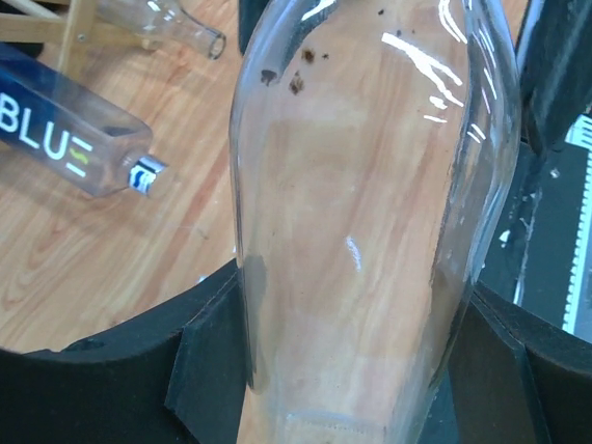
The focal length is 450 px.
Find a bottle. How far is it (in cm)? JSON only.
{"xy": [31, 107], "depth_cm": 35.8}
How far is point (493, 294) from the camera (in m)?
0.109
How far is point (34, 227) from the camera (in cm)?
42.5
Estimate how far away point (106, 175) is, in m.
0.366
